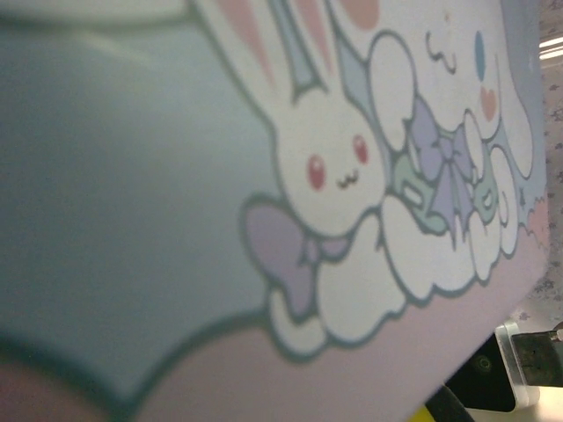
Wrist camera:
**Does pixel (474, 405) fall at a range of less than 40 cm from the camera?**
Yes

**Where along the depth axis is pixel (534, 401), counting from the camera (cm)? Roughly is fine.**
15 cm

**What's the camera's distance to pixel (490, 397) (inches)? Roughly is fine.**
6 in

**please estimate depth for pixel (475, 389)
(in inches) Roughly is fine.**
7 in

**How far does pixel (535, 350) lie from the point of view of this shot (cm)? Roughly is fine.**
16 cm

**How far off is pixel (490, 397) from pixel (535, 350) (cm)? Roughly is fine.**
3 cm

